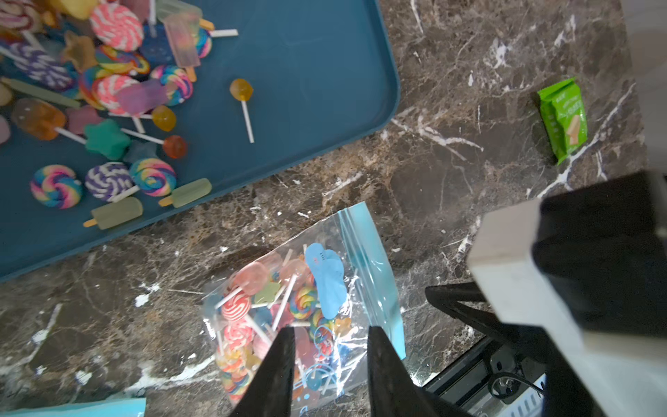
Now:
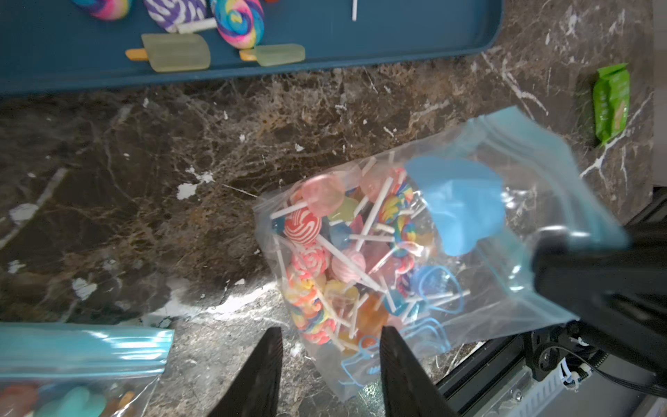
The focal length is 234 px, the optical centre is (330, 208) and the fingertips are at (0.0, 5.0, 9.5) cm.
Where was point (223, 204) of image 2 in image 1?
[170, 303]
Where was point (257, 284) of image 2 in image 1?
[205, 355]
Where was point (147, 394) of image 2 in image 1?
out of view
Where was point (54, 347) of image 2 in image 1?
out of view
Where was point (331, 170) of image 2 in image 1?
[255, 258]
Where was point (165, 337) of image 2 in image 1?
[139, 404]
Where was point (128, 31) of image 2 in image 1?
[82, 210]
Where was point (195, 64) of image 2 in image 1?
[132, 215]
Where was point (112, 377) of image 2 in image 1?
out of view
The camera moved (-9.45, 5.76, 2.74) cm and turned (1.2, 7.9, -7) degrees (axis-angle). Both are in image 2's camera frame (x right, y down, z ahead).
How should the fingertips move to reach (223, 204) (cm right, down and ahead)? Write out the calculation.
Match in image 1: (170, 303)
Lens distortion: small
Without the rotation = (170, 303) rotated by (-1.2, -7.9, 7) degrees = (103, 296)
Shift in x = 103 - 223 = -120 px
Pixels from centre = 103 - 330 = -227 px
Depth = (focal length × move right - pixels from centre × move ahead) / shift = (234 × (-9.45) - (-227) × 2.74) / (-120) = (-2211.3 - (-621.98)) / (-120) = -1589.32 / (-120) = 13.2 cm
Right of the camera = (x - centre x) × depth / focal length = (223 - 330) × 13.2 / 234 = -6.0 cm
Down from the camera = (y - centre y) × depth / focal length = (204 - 208) × 13.2 / 234 = -0.2 cm
Offset = (right, down, depth) - fingertips = (-6.0, -0.2, 13.2) - (0.0, 5.0, 9.5) = (-6.0, -5.2, 3.7) cm
Would the fingertips close on that exact spot? no
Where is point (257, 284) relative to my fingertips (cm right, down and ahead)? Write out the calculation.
Match in image 1: (205, 355)
Lens distortion: small
Without the rotation = (205, 355) rotated by (-1.2, -7.9, 7) degrees = (138, 356)
Shift in x = 138 - 257 = -119 px
Pixels from centre = 138 - 330 = -192 px
Depth = (focal length × move right - pixels from centre × move ahead) / shift = (234 × (-9.45) - (-192) × 2.74) / (-119) = (-2211.3 - (-526.08)) / (-119) = -1685.22 / (-119) = 14.2 cm
Right of the camera ≈ -4.4 cm
Down from the camera ≈ 4.3 cm
Offset = (right, down, depth) - fingertips = (-4.4, 4.3, 14.2) - (0.0, 5.0, 9.5) = (-4.4, -0.7, 4.7) cm
Would the fingertips close on that exact spot? no
